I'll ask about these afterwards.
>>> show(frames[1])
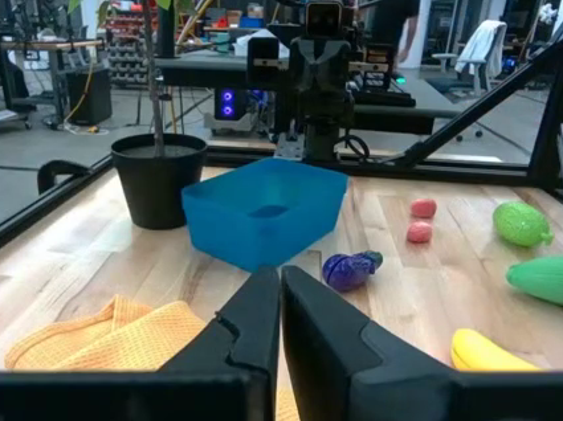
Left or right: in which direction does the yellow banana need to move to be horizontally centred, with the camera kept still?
left
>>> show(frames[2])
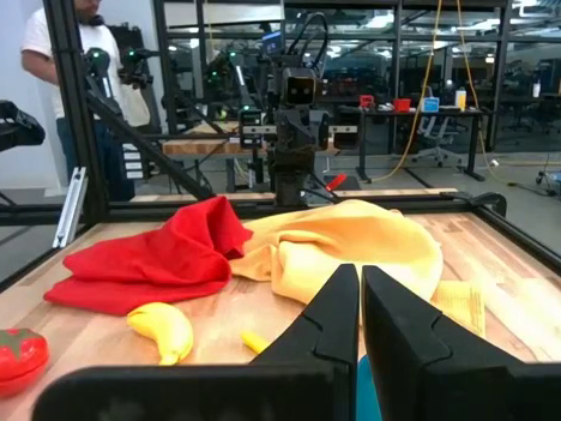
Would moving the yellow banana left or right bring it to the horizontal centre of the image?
right
